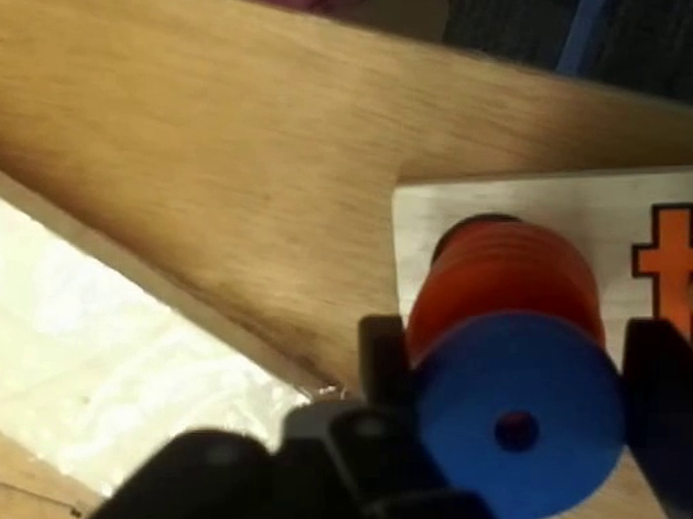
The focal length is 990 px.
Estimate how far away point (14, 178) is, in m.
0.250
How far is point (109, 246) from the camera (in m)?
0.234
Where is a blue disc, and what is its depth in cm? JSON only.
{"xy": [518, 393], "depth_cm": 16.0}
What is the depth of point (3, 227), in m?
0.225
